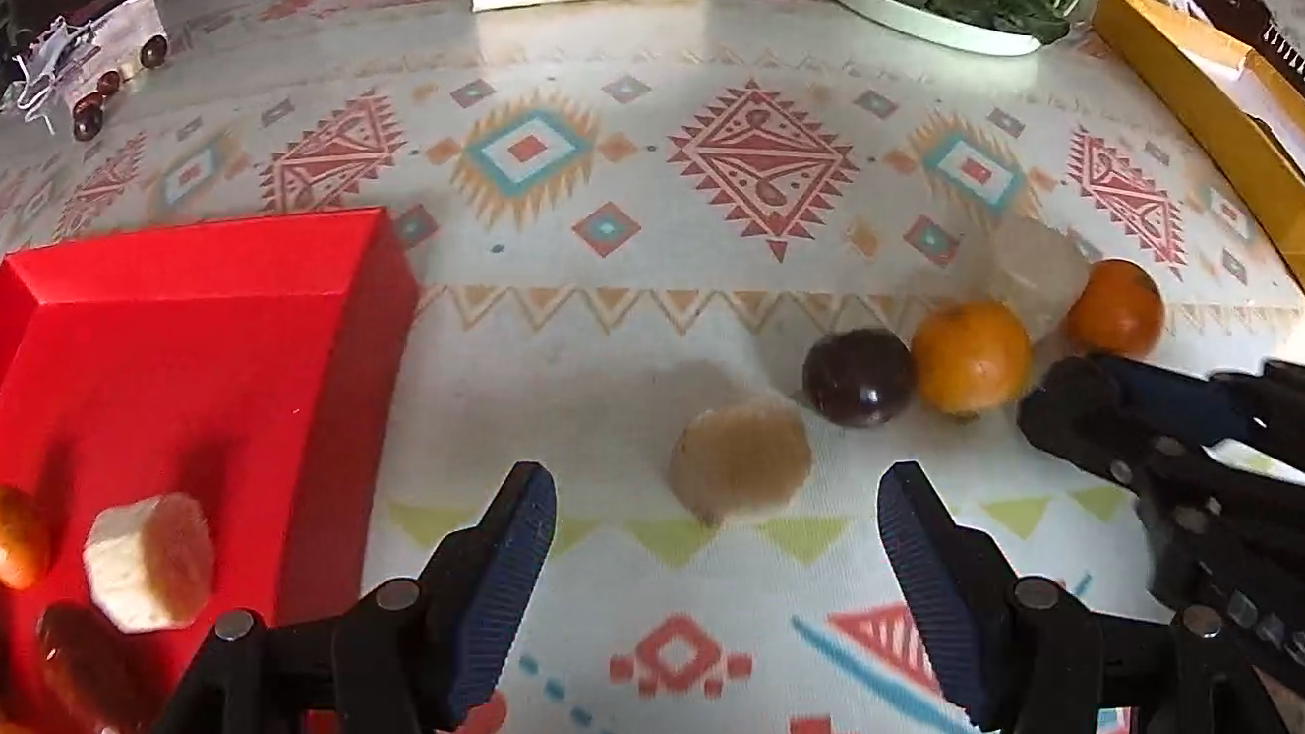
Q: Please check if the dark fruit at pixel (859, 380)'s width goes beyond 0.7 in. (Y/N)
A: Y
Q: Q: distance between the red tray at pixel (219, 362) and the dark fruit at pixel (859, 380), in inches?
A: 7.8 in
